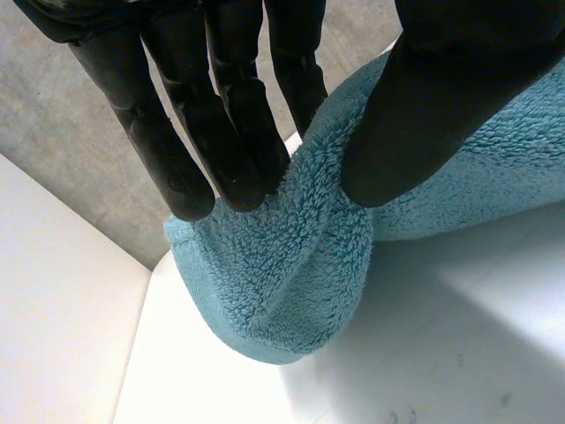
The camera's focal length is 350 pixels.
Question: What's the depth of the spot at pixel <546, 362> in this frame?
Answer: That's 13.0 cm.

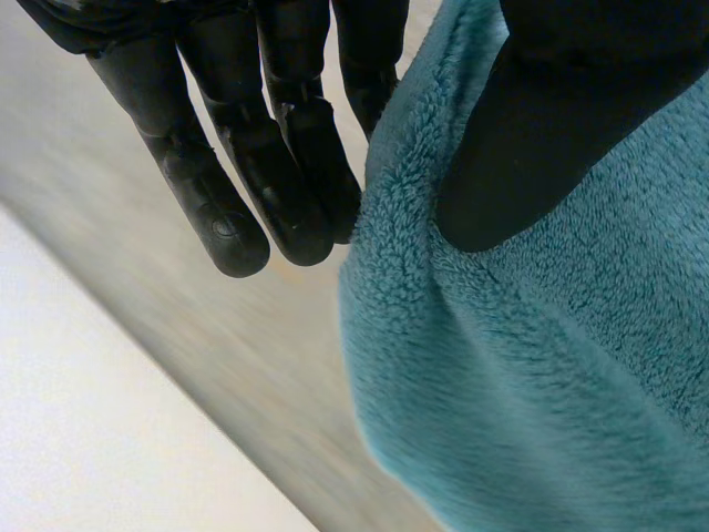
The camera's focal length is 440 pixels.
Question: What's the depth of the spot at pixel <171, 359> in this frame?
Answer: That's 61.2 cm.

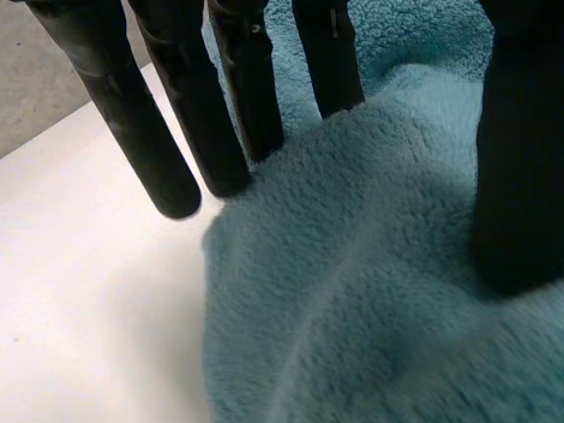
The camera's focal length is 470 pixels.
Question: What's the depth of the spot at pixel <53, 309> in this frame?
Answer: That's 27.1 cm.

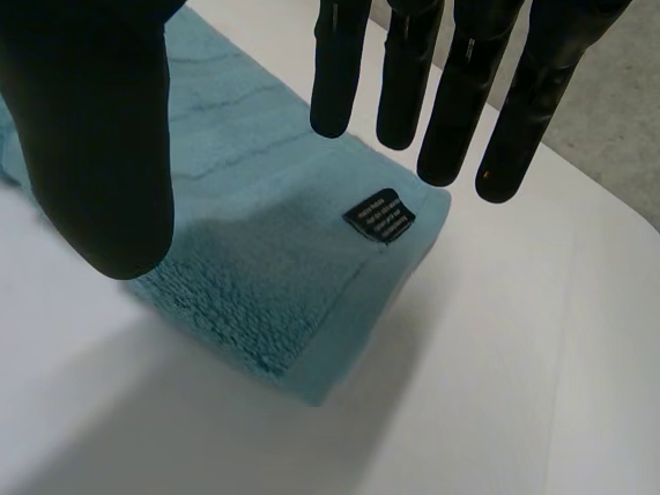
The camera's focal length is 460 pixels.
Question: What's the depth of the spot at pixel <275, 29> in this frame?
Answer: That's 43.6 cm.

